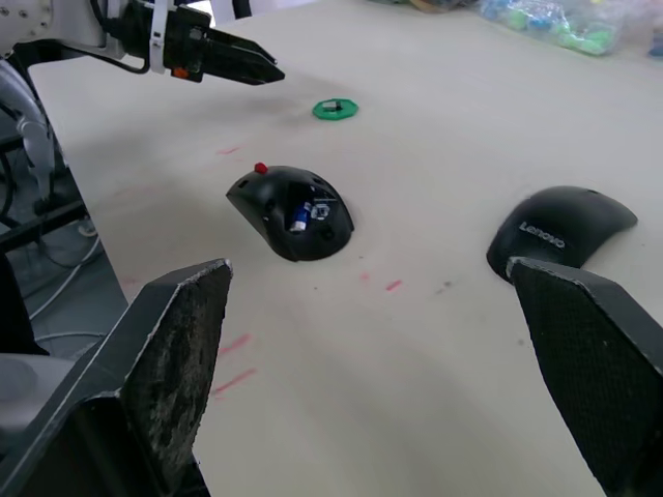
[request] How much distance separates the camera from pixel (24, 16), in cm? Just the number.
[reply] 30.6
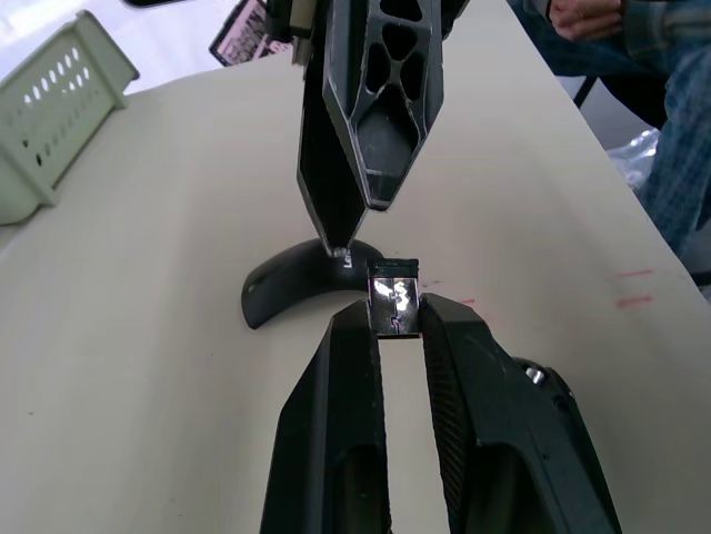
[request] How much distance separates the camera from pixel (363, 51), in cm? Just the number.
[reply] 9.8
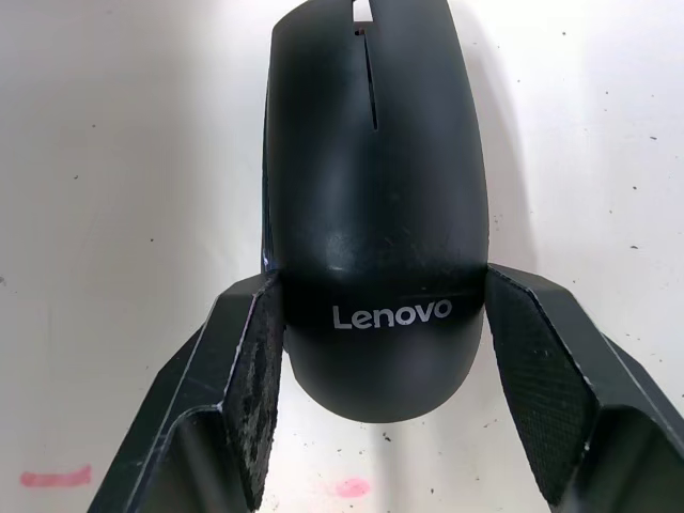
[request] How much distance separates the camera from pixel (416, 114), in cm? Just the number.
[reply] 9.4
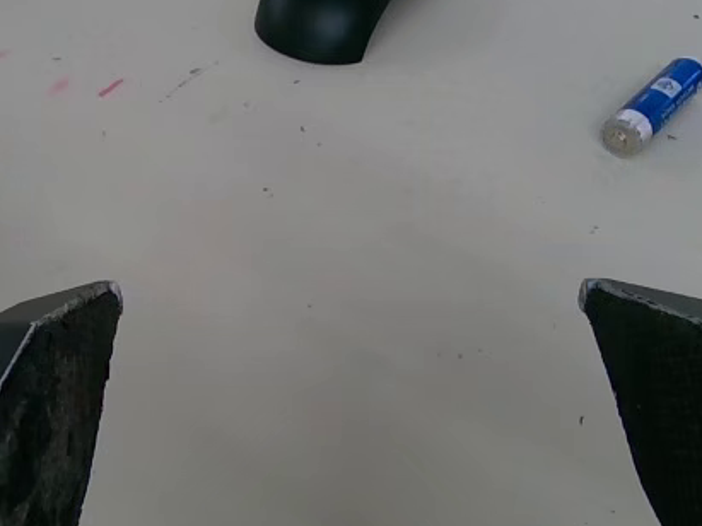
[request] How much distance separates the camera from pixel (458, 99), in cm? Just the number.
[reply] 23.6
